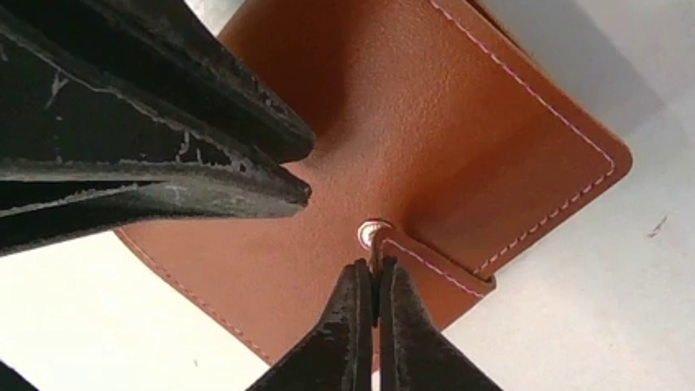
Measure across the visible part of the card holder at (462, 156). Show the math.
Actual size ≈ 8.0 cm
Opposite edges: (220, 34), (479, 300)
Apparent size = sqrt((479 - 220)^2 + (300 - 34)^2) = 371 px
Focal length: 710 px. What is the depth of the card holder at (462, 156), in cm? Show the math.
Distance = focal length * actual size / apparent size = 710 * 8.0 / 371 = 15.3 cm
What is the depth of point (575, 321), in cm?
18.0
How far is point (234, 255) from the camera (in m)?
0.17
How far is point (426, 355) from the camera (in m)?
0.10
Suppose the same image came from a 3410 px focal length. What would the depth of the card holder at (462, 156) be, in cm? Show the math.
Distance = focal length * actual size / apparent size = 3410 * 8.0 / 371 = 73.5 cm
